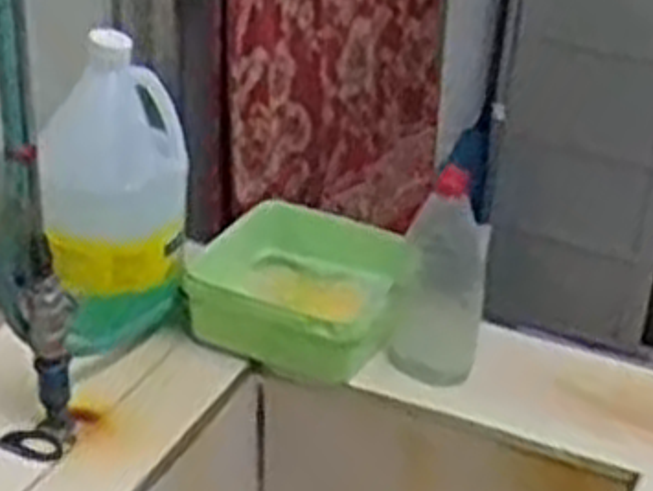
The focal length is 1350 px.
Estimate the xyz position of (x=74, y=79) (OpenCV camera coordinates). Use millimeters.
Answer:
(-237, -157, 1310)

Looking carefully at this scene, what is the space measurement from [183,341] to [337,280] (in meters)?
0.189

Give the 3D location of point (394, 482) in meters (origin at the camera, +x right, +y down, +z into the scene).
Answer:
(0.070, 0.243, 1.382)

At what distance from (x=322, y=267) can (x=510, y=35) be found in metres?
1.331

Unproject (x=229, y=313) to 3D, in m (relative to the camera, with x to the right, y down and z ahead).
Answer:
(-0.094, 0.066, 1.322)

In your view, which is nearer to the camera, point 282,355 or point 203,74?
point 282,355

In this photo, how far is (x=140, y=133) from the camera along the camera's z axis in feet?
4.420

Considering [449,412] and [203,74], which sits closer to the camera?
[449,412]

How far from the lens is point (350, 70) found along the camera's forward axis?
2014 millimetres

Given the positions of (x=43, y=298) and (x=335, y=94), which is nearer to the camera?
(x=43, y=298)

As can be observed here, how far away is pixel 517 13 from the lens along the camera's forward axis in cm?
256.8

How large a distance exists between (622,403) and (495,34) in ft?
4.947

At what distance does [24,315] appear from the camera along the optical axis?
1.200 meters

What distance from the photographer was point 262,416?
1386 millimetres

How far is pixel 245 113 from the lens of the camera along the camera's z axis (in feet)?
5.690

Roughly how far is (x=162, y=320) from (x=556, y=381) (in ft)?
1.312

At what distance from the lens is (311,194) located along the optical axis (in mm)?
1932

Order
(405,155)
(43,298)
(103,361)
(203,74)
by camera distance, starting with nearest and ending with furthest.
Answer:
(43,298) → (103,361) → (203,74) → (405,155)

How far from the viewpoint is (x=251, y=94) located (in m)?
1.730

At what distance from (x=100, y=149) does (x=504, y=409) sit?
0.471 meters

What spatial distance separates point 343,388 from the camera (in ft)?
4.370

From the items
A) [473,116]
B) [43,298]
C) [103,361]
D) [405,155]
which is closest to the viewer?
[43,298]

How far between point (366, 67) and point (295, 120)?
25.1 cm
